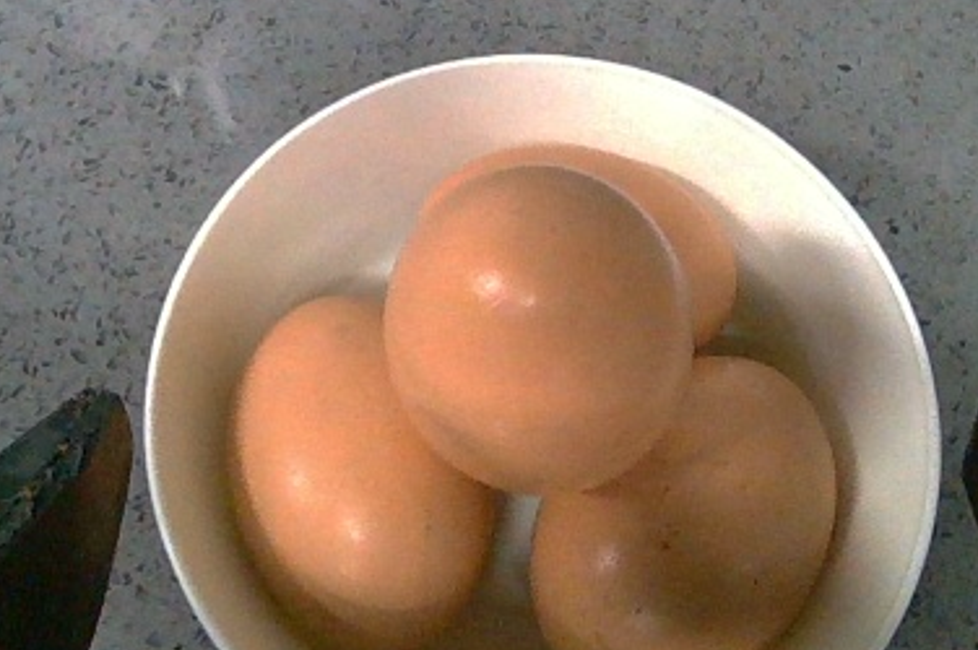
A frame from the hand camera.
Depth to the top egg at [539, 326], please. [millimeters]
I'd say 123 millimeters.
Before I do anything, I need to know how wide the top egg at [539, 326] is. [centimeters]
roughly 3.9 centimeters
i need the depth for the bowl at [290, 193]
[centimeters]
It's 17.4 centimeters away.
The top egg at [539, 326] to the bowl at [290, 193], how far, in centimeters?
The distance is about 6.4 centimeters.
